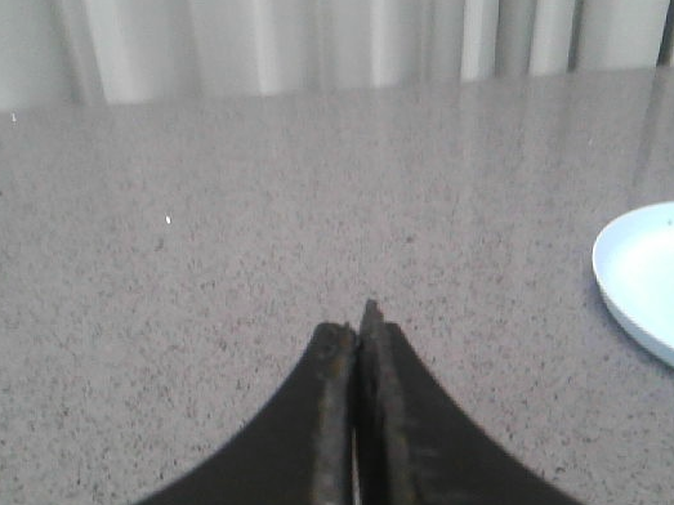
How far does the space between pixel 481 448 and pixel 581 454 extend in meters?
0.25

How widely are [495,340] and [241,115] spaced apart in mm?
430

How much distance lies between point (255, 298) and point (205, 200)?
14.9 cm

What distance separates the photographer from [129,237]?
1.575 ft

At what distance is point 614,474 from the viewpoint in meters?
0.28

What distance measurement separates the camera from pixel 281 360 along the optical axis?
14.10 inches

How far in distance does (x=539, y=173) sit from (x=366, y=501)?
19.01 inches

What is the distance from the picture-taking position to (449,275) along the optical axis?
16.38 inches

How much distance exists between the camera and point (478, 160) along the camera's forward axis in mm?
564

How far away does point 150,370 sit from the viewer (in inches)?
14.10

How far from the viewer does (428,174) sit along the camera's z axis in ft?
1.78

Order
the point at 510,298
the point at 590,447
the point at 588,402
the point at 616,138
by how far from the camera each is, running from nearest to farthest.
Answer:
1. the point at 590,447
2. the point at 588,402
3. the point at 510,298
4. the point at 616,138

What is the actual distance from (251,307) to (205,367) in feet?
0.18

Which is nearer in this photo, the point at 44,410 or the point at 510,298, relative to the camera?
the point at 44,410

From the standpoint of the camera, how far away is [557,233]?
453mm

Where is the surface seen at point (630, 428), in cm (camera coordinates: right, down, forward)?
(14.1, 8.4, 30.5)

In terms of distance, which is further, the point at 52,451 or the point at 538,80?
the point at 538,80

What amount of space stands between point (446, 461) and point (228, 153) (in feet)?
1.81

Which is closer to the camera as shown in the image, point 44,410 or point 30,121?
point 44,410

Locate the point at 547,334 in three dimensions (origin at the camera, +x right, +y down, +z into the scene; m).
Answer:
(0.121, 0.047, 0.362)

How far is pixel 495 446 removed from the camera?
7.9 centimetres

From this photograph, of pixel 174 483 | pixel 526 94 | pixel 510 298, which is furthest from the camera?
pixel 526 94

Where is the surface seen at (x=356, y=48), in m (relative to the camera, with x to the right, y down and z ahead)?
(0.023, -0.239, 0.729)
